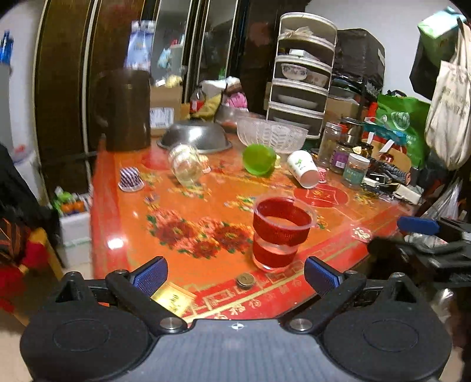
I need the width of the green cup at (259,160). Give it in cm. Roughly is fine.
8
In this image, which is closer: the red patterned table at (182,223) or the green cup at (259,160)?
red patterned table
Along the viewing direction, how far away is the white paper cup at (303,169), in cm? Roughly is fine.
46
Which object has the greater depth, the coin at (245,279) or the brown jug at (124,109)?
brown jug
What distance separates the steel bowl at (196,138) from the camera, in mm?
622
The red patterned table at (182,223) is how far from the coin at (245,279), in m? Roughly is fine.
0.14
